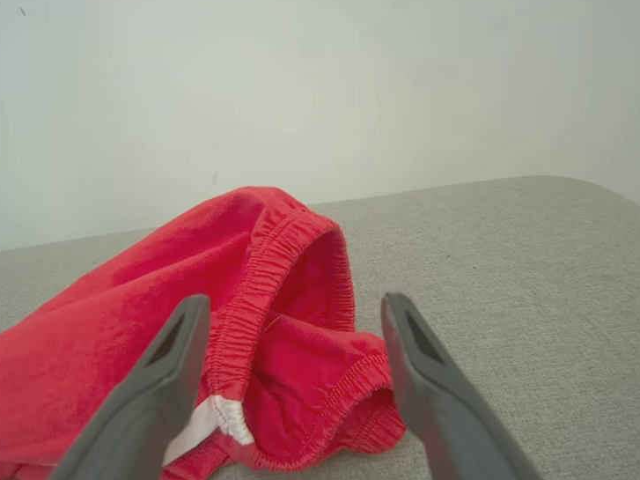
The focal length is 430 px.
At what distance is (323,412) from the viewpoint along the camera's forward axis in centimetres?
16.4

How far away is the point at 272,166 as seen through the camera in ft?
1.99

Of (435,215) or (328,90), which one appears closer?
(435,215)

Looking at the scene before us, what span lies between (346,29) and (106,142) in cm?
33.8

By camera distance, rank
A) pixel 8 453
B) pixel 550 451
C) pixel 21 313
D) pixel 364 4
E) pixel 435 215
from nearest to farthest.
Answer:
1. pixel 8 453
2. pixel 550 451
3. pixel 21 313
4. pixel 435 215
5. pixel 364 4

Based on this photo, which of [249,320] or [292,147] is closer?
[249,320]

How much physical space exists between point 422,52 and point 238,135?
0.25 m

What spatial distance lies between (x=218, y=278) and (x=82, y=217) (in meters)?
0.52

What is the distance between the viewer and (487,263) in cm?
31.2

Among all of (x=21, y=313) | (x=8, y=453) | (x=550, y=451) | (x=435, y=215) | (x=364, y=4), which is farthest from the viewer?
(x=364, y=4)

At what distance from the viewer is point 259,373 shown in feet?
0.59

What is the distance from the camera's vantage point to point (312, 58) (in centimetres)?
55.8

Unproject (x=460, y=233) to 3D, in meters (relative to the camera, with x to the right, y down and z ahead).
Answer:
(0.115, -0.004, 0.357)

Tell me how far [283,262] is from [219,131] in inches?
17.40

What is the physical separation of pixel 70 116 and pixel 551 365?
60.6 centimetres

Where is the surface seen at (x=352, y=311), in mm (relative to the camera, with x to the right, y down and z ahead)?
(18, 40, 237)

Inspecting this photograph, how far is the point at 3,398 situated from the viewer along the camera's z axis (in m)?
0.16

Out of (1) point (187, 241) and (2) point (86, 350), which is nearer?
(2) point (86, 350)

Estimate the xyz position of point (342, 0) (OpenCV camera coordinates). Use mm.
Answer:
(26, -275, 535)

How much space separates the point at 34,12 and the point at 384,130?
442mm

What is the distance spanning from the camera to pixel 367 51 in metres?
0.56

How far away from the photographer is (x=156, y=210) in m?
0.62

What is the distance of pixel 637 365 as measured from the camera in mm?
215
